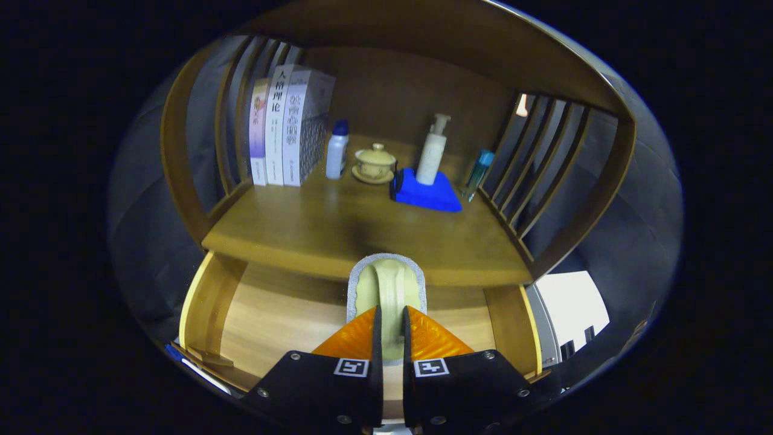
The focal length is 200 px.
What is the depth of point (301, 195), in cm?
31.4
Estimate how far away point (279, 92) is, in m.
0.194
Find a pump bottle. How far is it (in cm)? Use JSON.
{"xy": [432, 151], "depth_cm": 36.5}
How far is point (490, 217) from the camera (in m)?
0.389
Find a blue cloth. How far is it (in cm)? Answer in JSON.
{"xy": [429, 193], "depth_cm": 37.1}
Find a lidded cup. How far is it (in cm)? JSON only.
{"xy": [375, 162], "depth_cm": 34.3}
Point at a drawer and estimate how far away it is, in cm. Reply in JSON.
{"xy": [272, 315], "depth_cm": 24.0}
